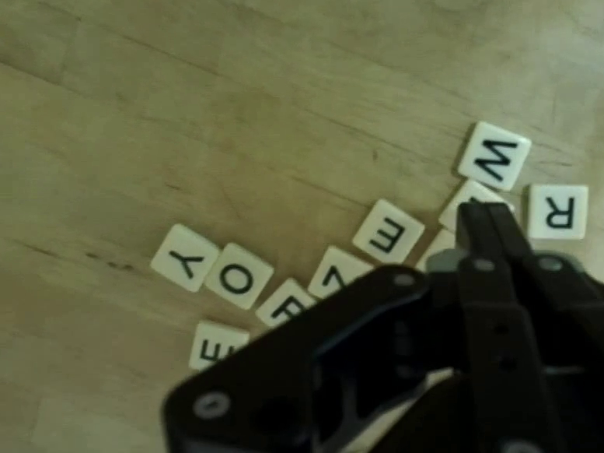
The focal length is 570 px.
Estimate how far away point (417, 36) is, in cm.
18.2
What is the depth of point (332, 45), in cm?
18.4
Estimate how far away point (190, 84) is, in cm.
18.9
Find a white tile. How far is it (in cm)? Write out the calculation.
Pixel: (499, 148)
Edges: (483, 184), (505, 130)
Size in pixels = √((505 − 483)² + (184 − 130)²) = 58 px
Physical size ≈ 1.9 cm
Distance = focal length × physical size ÷ size in pixels = 570 × 1.9 ÷ 58 = 18.7 cm
